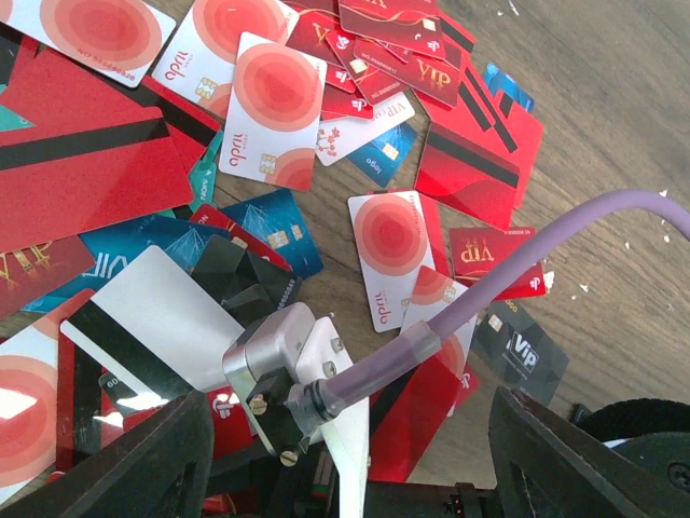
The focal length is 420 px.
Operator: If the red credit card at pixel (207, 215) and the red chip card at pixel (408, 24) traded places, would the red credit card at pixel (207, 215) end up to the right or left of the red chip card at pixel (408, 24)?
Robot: Right.
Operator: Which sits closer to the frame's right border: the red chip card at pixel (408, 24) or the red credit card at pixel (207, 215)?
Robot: The red chip card.
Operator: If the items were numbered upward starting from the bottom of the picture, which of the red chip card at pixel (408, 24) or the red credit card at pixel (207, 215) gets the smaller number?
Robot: The red credit card.
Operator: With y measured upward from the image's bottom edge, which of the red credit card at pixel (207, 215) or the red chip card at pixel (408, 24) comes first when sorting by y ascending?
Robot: The red credit card.
